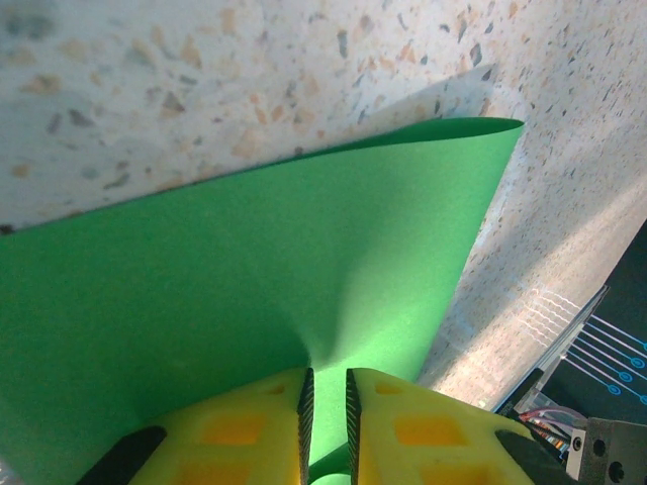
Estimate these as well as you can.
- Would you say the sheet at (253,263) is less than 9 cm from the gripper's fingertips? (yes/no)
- Yes.
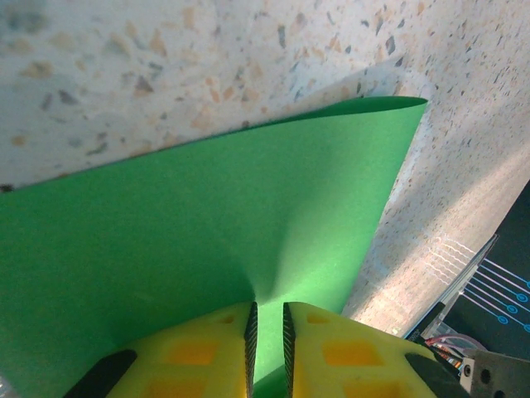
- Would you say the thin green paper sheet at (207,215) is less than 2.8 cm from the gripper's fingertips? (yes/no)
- No.
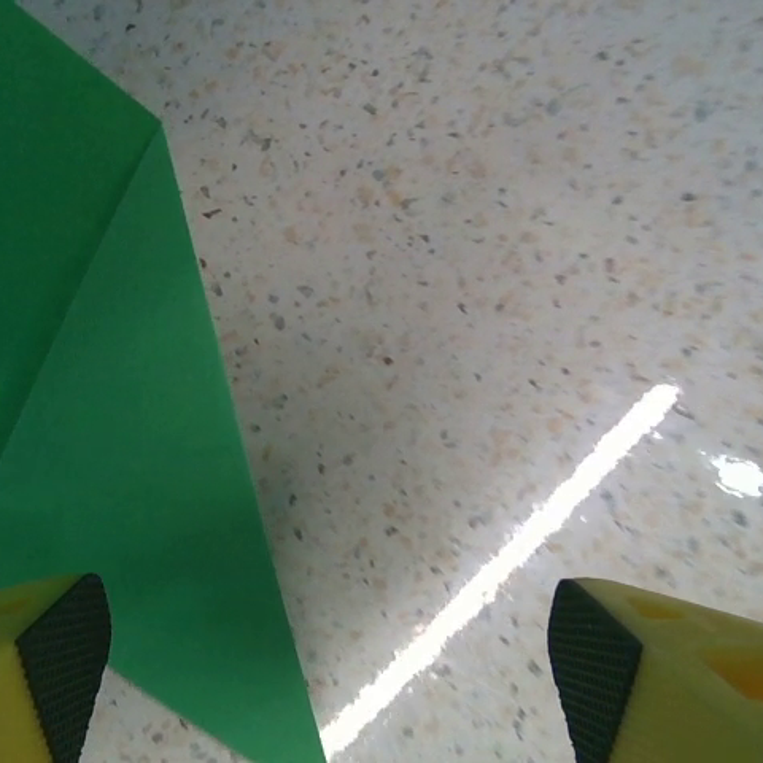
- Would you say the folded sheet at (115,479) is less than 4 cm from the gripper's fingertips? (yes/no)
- No.
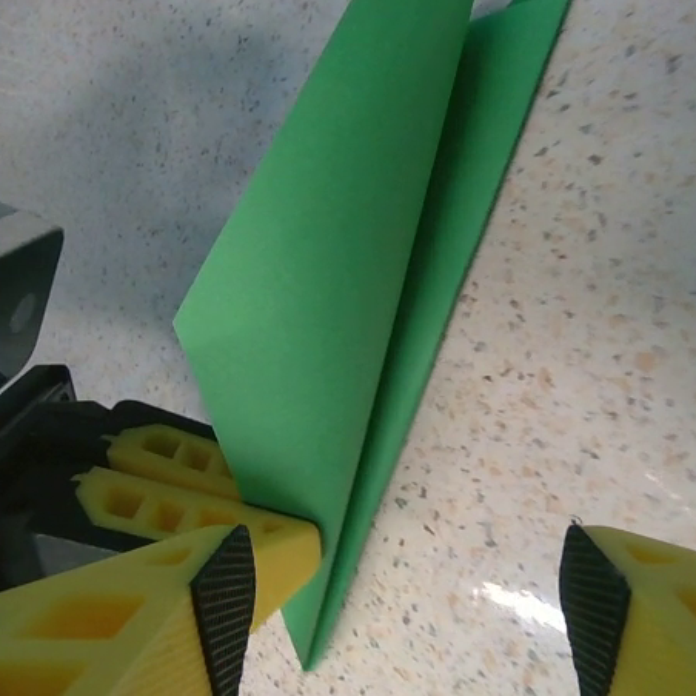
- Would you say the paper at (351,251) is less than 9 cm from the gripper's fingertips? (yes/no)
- Yes.
